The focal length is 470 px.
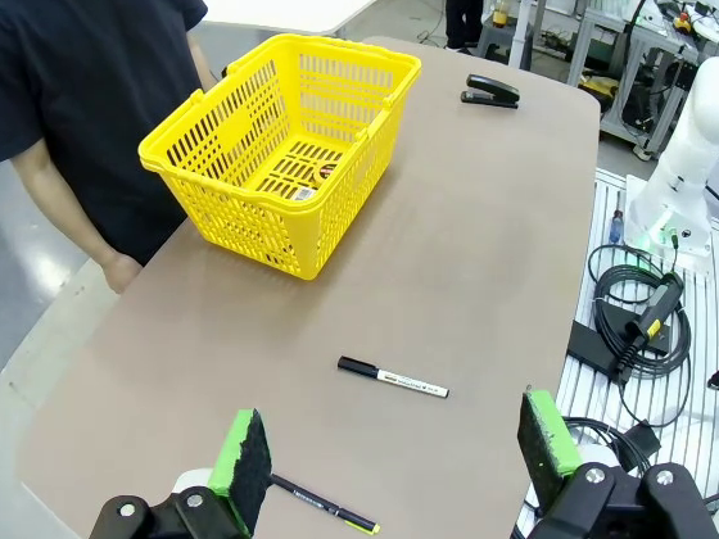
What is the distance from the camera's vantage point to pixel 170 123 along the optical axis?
55.2cm

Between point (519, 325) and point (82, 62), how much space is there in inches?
28.71

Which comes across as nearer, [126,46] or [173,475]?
[173,475]

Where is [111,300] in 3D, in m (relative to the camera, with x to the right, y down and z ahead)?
(-0.970, 0.122, 1.641)

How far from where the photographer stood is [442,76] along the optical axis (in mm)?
956

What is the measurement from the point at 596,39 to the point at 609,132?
0.675m

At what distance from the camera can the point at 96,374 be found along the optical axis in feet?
1.792

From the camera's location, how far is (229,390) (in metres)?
0.540

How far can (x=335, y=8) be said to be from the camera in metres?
1.250

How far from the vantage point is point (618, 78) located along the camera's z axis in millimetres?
2440

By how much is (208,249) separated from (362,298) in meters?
0.243

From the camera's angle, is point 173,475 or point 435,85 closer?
point 173,475

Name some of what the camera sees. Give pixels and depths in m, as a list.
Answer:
- basket (288, 149): 0.791 m
- marker (394, 377): 0.547 m

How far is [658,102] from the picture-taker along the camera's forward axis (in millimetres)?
2117

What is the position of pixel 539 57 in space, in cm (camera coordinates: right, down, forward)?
(122.1, -144.0, 276.9)

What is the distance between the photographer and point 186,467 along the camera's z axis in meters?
0.483

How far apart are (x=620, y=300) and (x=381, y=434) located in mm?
555

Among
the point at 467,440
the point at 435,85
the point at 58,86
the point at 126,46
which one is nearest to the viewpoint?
the point at 467,440
